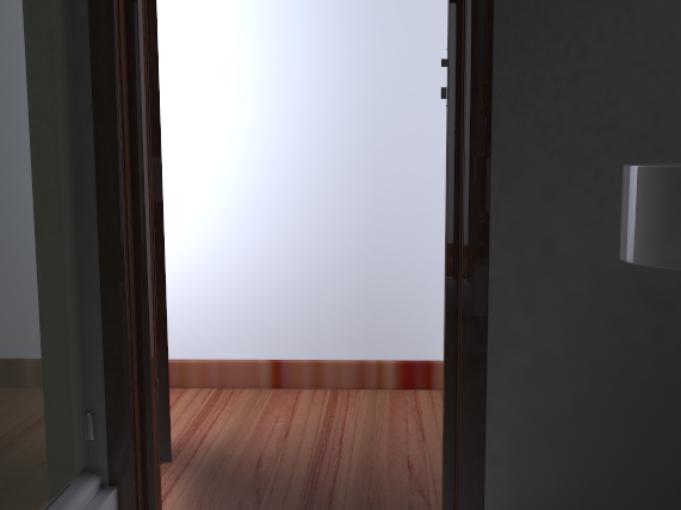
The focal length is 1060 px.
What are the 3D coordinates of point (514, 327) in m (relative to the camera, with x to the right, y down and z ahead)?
(0.39, 0.16, 2.34)

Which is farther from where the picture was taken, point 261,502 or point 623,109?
point 261,502

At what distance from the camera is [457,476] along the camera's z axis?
2405 mm

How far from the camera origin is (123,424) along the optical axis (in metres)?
2.41

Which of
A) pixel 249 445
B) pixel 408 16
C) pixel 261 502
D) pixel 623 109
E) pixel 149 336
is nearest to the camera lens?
pixel 623 109

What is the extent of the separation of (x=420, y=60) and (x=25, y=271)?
2170 mm

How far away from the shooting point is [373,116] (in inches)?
153

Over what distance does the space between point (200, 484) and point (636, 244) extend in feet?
4.93

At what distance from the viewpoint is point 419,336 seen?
396 centimetres

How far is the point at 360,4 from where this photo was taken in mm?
3850

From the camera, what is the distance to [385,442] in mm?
3227

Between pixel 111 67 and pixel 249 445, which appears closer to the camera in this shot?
pixel 111 67

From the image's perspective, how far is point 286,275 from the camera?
3959mm

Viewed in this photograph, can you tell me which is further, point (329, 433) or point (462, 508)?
point (329, 433)

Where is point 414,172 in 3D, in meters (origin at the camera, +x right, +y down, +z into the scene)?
(0.27, -0.30, 3.90)

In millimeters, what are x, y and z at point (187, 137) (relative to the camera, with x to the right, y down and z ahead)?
(-558, -428, 3928)

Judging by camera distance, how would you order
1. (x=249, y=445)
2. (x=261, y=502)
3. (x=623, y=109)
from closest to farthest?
1. (x=623, y=109)
2. (x=261, y=502)
3. (x=249, y=445)

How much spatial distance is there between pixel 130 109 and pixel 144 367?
59 cm

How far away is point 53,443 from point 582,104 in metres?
1.32

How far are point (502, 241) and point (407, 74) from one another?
1664mm

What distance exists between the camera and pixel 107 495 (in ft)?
7.75

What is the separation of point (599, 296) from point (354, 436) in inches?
47.5

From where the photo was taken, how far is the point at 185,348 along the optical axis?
400 cm
